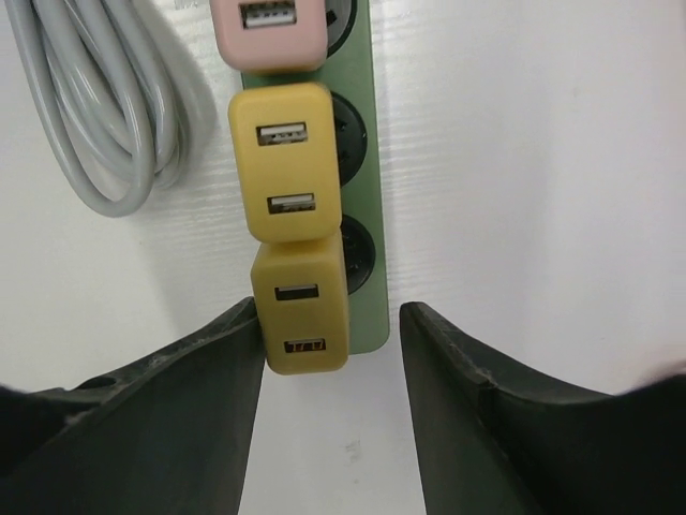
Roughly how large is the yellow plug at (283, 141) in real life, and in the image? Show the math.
Actual size ≈ 3.9 cm
Endpoints: (278, 86), (294, 240)
Size in pixels = √((294 − 278)² + (240 − 86)²) = 155 px
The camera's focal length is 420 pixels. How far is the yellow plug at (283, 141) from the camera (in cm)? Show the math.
Distance = focal length × actual size ÷ size in pixels = 420 × 3.9 ÷ 155 = 10.6 cm
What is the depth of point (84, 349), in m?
0.208
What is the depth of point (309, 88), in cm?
10.1
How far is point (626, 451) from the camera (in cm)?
3.9
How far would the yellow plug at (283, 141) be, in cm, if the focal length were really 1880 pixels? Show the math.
Distance = focal length × actual size ÷ size in pixels = 1880 × 3.9 ÷ 155 = 47.3 cm
